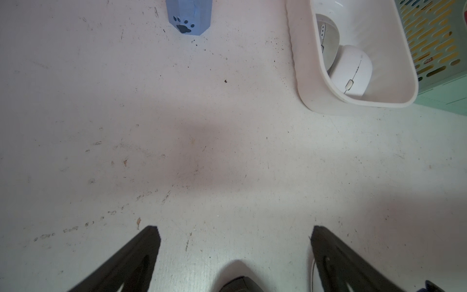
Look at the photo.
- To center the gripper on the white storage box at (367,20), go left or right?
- right
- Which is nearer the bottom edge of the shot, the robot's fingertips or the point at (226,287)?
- the point at (226,287)
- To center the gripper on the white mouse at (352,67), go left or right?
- right
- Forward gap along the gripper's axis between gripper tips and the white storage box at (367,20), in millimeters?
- 291 mm
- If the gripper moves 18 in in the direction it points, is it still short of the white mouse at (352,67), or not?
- no
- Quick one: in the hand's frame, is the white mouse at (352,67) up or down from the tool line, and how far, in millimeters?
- up 73 mm
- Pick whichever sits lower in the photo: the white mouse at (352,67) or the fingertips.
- the fingertips
